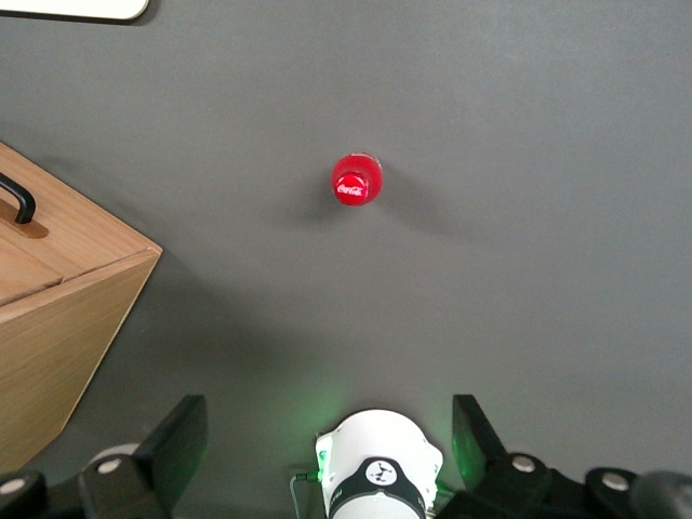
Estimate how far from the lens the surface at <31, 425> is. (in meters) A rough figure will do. Approximately 0.50 meters.
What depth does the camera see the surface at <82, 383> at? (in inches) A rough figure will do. The camera is 23 inches from the surface at <82, 383>.
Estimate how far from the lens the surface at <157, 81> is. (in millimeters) That's 504 millimeters.
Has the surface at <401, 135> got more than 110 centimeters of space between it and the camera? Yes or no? no
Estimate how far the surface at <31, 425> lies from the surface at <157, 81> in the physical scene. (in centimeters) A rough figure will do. roughly 45 centimeters
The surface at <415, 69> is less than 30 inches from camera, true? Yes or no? yes
